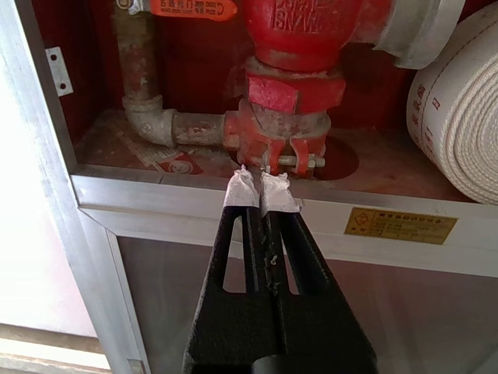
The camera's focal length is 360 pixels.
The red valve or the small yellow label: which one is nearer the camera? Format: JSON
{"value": "red valve"}
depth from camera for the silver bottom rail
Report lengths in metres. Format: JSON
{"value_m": 0.334}
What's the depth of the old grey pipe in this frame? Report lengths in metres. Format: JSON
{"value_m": 0.345}
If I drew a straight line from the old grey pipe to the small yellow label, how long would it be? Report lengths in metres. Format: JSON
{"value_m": 0.286}
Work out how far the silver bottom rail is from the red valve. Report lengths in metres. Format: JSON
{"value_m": 0.166}
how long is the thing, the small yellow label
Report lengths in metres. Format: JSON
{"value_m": 0.091}
